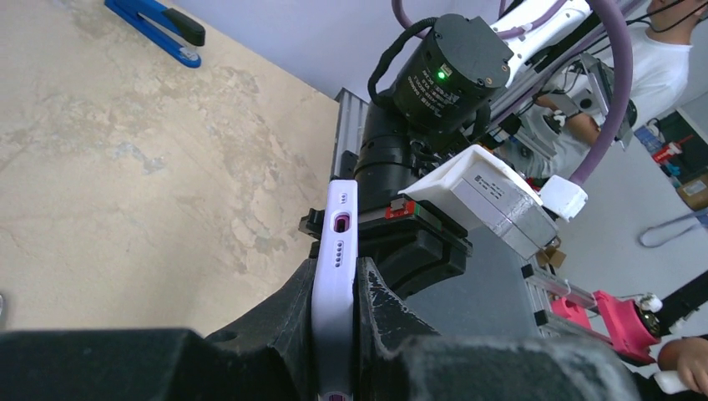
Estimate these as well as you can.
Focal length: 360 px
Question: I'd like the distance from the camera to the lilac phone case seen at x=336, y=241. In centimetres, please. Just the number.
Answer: 11.3

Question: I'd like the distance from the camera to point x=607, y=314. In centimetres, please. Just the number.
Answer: 88.1

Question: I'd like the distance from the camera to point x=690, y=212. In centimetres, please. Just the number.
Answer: 223.9

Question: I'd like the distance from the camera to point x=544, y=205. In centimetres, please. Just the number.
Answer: 17.8

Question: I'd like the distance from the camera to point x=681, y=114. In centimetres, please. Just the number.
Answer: 254.8

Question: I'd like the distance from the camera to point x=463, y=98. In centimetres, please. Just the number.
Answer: 21.3

